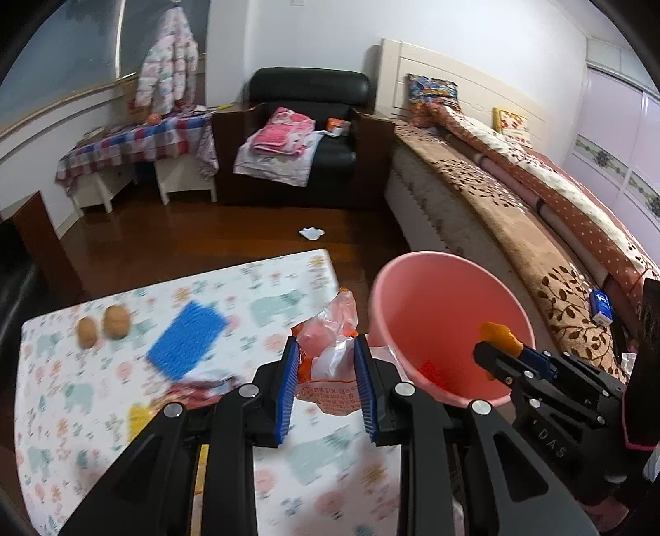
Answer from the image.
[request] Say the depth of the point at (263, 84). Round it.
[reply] 126 cm
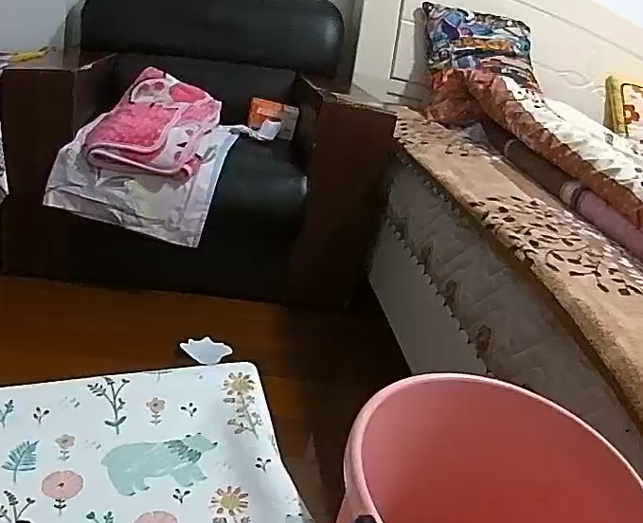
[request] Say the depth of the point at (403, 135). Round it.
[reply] 144 cm
